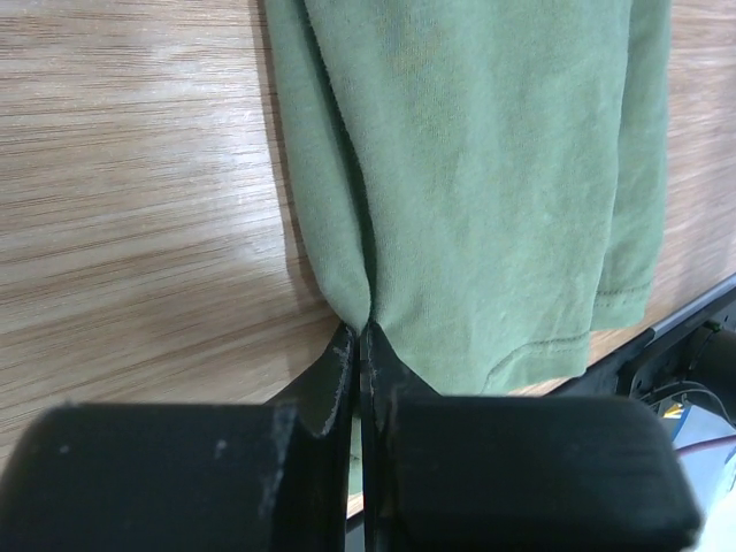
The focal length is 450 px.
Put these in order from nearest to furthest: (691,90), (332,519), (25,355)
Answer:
(332,519) → (25,355) → (691,90)

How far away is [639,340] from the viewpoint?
0.303 metres

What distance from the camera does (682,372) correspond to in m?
0.332

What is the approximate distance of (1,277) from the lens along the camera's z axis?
0.094 metres

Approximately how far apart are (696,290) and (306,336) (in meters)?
0.335

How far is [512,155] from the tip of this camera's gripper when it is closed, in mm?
89

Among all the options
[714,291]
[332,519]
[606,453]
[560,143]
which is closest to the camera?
[606,453]

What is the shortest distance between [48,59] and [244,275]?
0.063 metres

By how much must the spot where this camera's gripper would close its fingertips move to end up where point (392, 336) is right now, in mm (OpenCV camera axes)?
(11, 2, 7)

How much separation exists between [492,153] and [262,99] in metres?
0.086

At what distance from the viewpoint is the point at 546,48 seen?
163mm

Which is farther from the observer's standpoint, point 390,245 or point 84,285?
point 390,245

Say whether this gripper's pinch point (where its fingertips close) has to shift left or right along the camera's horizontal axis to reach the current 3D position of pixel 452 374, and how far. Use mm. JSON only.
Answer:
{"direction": "right", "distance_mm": 36}

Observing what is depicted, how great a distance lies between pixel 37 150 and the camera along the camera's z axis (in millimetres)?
91

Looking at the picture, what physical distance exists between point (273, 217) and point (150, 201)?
0.032 meters

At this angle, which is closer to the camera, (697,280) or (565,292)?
(565,292)

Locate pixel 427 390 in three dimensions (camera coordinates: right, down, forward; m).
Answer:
(0.012, 0.022, 0.090)

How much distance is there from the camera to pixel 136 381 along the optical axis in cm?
11.6

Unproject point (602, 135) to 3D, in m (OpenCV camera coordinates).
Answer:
(0.102, -0.063, 0.196)

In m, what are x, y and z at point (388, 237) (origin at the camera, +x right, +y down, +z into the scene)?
(0.006, -0.013, 0.142)

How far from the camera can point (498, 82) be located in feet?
0.508

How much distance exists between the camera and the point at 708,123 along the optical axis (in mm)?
269

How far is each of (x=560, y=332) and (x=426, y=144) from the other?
0.431ft

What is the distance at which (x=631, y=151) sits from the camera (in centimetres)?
21.9

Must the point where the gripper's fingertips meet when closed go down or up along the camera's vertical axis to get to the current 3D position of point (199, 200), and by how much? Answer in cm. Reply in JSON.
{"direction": "up", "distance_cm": 3.8}

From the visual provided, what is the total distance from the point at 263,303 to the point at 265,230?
22 millimetres

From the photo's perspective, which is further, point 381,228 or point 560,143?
point 560,143
